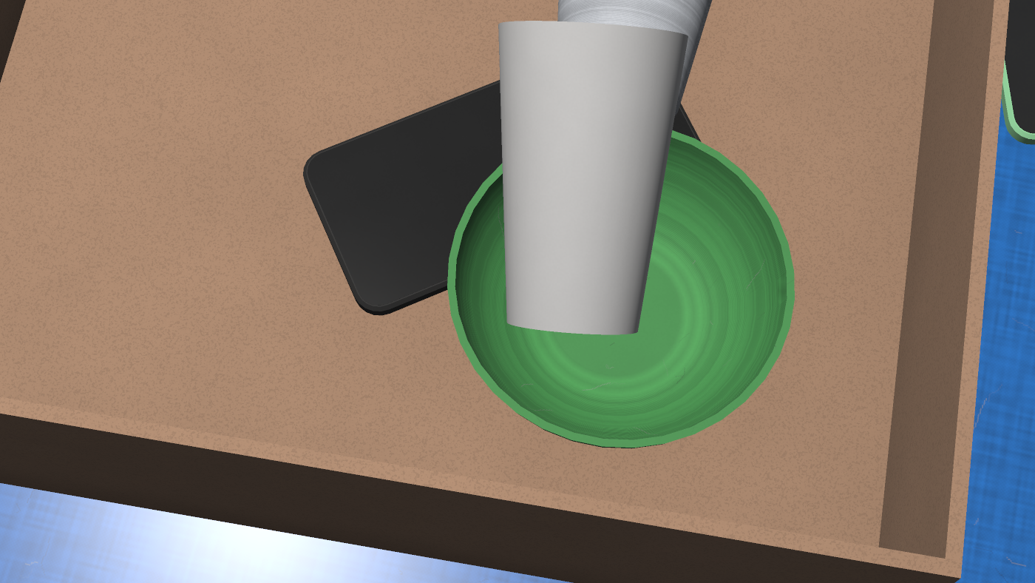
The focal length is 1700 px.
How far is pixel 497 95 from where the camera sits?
28.19 inches

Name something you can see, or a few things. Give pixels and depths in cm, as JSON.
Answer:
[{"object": "cup", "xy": [583, 168], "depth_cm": 59.8}]

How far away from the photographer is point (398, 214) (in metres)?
0.697

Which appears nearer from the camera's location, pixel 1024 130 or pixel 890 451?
pixel 890 451

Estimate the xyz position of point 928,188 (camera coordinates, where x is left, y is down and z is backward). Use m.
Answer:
(-0.164, -0.041, -0.680)

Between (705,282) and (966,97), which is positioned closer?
(966,97)

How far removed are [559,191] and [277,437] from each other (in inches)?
6.32

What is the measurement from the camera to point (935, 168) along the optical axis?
671 mm

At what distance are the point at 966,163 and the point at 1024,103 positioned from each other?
126 mm

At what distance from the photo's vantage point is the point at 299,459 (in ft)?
1.804

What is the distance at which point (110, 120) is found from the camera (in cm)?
72.0

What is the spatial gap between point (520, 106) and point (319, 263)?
0.134m

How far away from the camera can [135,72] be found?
72.8cm

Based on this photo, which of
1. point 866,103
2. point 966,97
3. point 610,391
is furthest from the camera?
point 866,103

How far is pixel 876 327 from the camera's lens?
2.264 ft

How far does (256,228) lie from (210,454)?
0.544ft

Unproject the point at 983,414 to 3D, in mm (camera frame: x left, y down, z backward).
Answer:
(-186, 49, -681)

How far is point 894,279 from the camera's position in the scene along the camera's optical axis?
0.697 m
